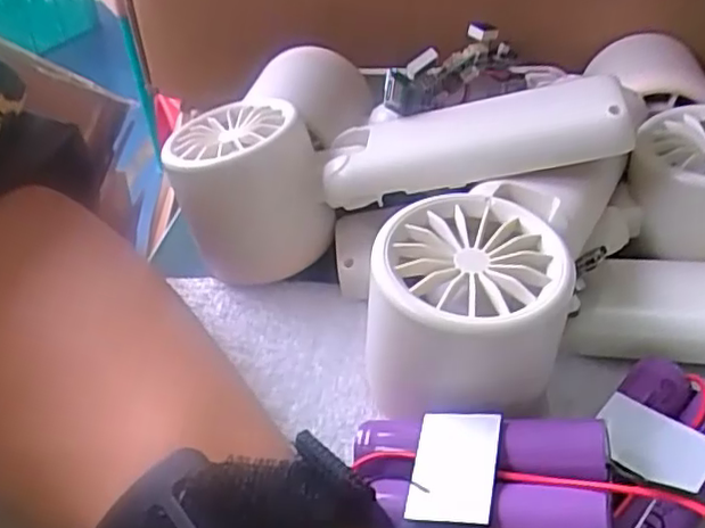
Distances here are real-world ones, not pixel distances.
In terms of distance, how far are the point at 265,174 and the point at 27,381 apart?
0.374ft

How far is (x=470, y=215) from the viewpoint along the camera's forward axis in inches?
8.27

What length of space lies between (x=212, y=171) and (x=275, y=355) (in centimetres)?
6.8

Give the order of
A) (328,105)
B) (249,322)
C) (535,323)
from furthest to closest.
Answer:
1. (328,105)
2. (249,322)
3. (535,323)

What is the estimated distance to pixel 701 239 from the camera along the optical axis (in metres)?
0.256

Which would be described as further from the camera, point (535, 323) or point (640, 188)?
point (640, 188)

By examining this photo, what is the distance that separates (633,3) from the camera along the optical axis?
1.201 ft

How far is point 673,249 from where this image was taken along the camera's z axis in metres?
0.263

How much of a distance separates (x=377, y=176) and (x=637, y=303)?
0.321 ft

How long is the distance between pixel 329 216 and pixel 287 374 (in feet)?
0.232

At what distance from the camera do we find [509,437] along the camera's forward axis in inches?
7.17

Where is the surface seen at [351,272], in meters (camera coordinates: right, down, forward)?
(0.000, 0.003, 0.262)

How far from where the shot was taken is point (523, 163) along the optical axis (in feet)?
0.779

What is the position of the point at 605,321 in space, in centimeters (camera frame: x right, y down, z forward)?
(8.5, 1.9, 24.0)

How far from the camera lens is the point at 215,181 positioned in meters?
0.253

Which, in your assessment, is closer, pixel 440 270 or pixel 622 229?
pixel 440 270

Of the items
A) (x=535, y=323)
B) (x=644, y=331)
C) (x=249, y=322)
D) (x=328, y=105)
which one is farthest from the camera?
(x=328, y=105)

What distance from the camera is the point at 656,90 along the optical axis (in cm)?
30.2

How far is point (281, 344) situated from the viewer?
0.247 meters

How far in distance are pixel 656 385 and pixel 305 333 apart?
11.4cm

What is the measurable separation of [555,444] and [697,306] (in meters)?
0.090

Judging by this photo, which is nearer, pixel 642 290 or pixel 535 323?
pixel 535 323

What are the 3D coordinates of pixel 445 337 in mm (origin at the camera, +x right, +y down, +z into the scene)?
(23, 18, 178)
